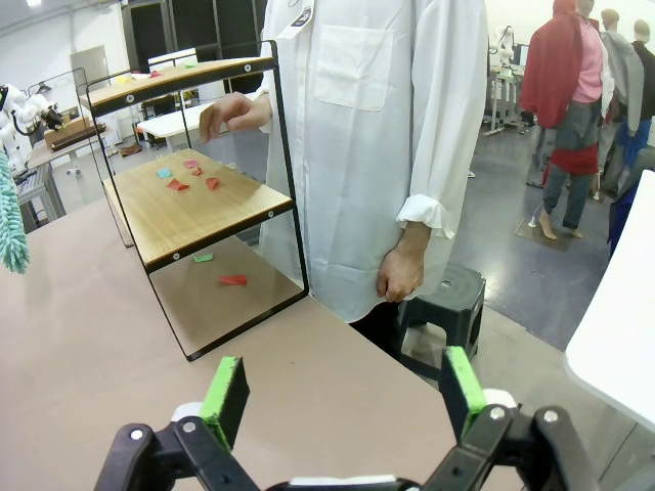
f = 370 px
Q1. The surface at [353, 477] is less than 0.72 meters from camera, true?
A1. yes

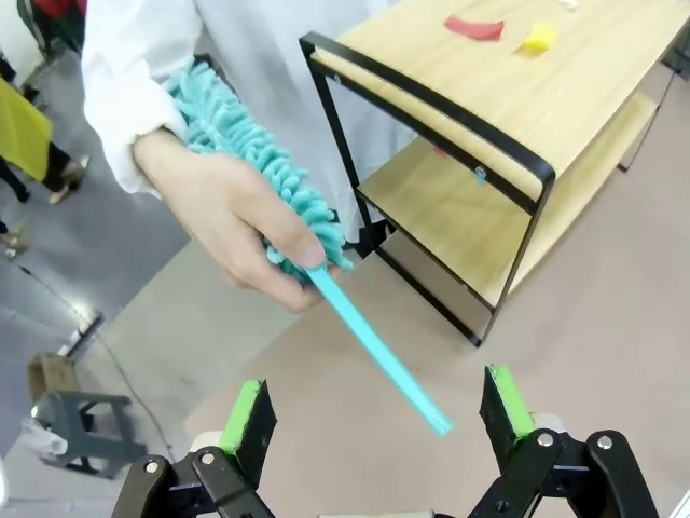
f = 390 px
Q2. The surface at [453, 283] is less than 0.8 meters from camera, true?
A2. yes

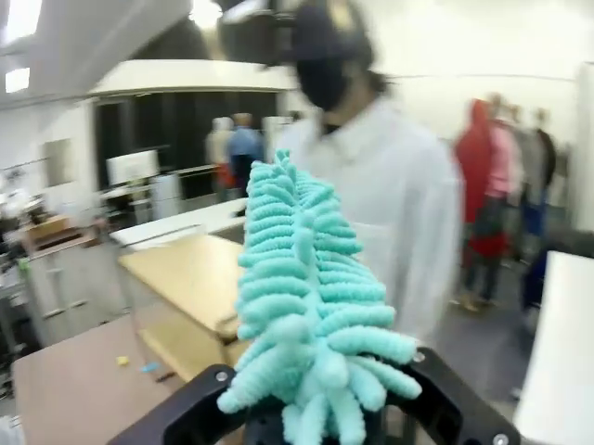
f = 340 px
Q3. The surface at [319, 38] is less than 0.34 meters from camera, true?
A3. no

